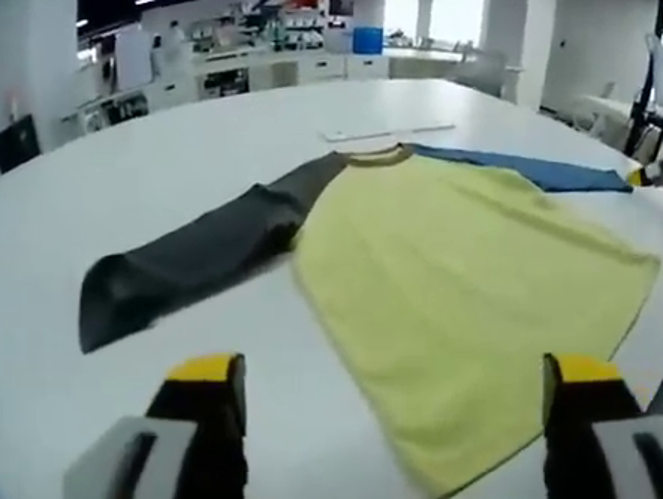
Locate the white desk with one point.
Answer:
[33,262]

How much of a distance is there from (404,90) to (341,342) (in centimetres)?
94.2

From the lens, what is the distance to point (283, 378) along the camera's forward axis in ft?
0.671

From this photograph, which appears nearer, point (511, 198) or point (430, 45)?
point (511, 198)

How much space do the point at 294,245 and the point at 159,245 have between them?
0.506 ft

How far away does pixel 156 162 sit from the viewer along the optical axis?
530 millimetres

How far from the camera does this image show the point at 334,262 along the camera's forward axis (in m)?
0.288

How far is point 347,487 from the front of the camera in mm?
143

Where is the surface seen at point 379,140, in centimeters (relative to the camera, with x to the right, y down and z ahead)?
(8.3, -19.8, 54.4)

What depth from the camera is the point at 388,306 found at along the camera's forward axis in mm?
247

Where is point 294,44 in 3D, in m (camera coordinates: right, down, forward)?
(-0.871, -3.777, 5.016)

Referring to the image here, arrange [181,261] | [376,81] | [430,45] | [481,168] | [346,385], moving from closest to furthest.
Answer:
1. [346,385]
2. [181,261]
3. [481,168]
4. [376,81]
5. [430,45]

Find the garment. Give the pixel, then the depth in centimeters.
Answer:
(475, 277), 26.2 centimeters

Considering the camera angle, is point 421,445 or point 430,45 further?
point 430,45

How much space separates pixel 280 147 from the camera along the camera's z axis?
1.744 ft

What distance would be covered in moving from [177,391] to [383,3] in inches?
306.86

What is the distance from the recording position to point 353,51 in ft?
8.003

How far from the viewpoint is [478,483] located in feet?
0.434

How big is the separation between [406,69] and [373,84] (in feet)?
6.628
